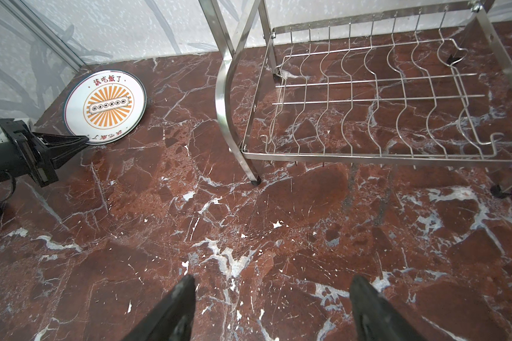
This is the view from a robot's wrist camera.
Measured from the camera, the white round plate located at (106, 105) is 475 mm away.
